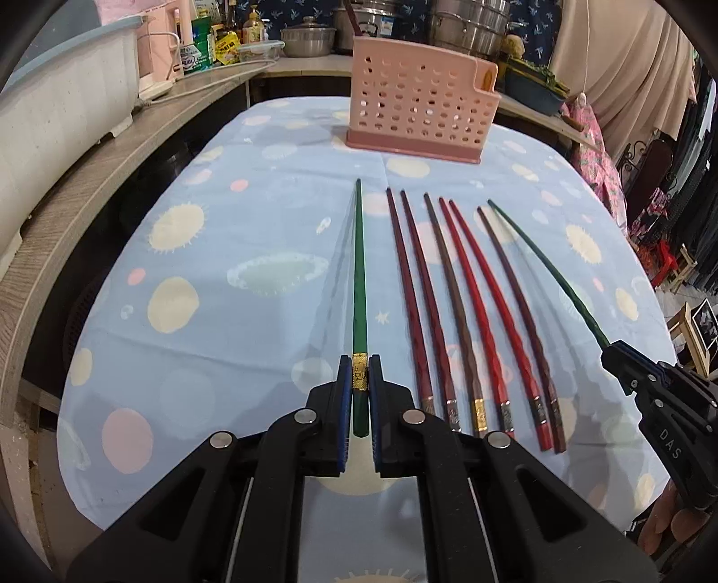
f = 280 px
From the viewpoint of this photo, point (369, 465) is 12.8 centimeters away.
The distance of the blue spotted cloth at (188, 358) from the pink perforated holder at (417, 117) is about 33.1 centimeters.
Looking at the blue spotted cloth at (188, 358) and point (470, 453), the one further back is the blue spotted cloth at (188, 358).
